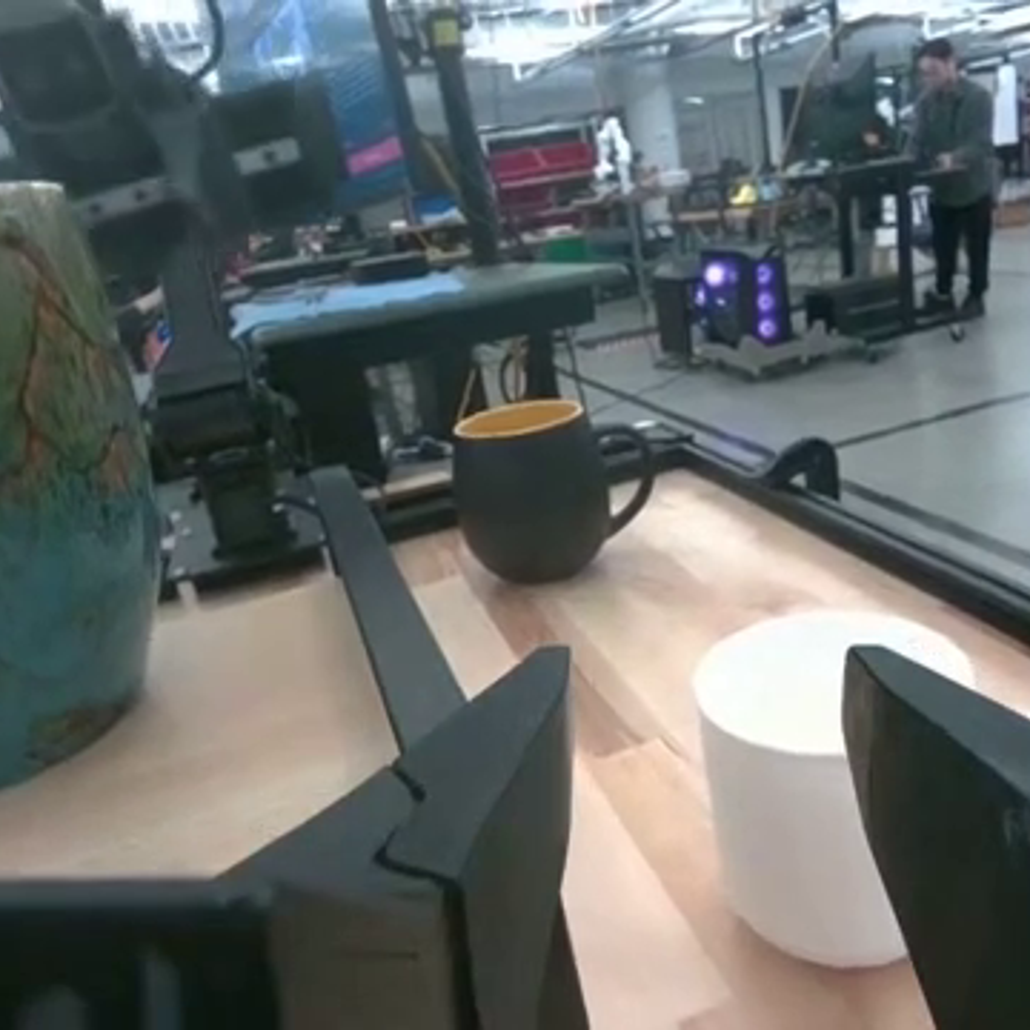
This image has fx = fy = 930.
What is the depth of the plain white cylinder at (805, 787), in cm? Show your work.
Physical size ≈ 11.5 cm
Opposite edges: (767, 939), (850, 614)
Size in the image = sqrt((850 - 767)^2 + (939 - 614)^2) = 335 px
Depth = focal length * physical size / size in the image = 930 * 11.5 / 335 = 31.9 cm
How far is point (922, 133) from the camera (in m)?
4.69
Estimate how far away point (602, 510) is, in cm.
63.0
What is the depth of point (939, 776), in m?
0.08
